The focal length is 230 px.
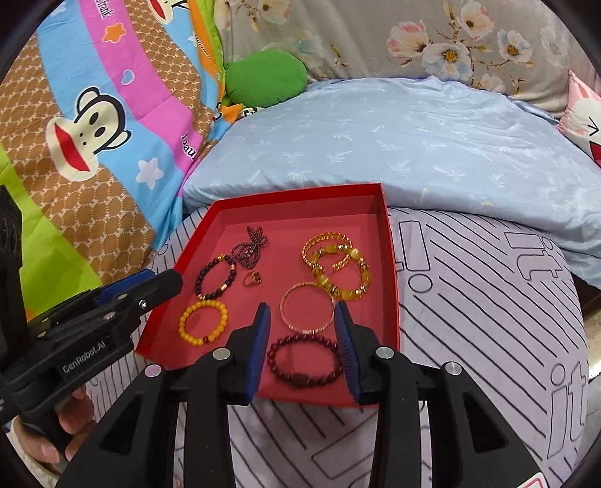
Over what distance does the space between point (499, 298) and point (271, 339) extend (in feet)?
0.784

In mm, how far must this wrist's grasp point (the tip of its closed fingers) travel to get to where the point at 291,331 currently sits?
95

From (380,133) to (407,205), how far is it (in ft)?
0.643

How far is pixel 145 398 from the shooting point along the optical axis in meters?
0.049

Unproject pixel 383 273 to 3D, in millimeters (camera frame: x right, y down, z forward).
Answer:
(84, 21, 230)

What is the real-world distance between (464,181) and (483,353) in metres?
0.229

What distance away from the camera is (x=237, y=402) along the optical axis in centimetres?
6.2

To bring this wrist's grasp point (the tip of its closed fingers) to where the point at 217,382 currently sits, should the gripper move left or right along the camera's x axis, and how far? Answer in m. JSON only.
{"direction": "left", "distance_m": 0.027}

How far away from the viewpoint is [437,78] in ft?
2.022

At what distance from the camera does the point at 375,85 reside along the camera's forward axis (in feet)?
2.239

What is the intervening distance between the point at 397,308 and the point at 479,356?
4.06 inches

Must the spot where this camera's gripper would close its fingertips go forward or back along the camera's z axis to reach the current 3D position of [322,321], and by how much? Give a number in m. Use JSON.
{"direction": "forward", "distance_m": 0.086}

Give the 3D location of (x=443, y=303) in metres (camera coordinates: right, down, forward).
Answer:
(0.137, 0.049, 0.193)

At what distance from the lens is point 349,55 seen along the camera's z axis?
682 mm

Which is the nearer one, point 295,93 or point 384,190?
point 384,190

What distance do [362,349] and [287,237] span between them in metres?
0.235

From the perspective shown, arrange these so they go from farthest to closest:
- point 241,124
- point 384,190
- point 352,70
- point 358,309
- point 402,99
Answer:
1. point 352,70
2. point 241,124
3. point 402,99
4. point 384,190
5. point 358,309

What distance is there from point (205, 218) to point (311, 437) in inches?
11.48

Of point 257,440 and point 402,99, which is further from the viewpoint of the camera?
point 402,99

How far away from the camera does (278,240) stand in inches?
11.98

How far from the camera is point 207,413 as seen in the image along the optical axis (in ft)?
0.160

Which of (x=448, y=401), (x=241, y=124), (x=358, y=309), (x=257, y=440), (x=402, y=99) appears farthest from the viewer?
(x=241, y=124)

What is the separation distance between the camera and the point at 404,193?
27.7 centimetres

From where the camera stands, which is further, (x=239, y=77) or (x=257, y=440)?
(x=239, y=77)

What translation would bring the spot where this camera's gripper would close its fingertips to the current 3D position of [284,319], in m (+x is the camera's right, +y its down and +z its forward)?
(-0.018, 0.029, 0.093)

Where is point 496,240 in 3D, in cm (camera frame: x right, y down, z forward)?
(24.6, -1.6, 21.7)

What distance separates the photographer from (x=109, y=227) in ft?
0.957
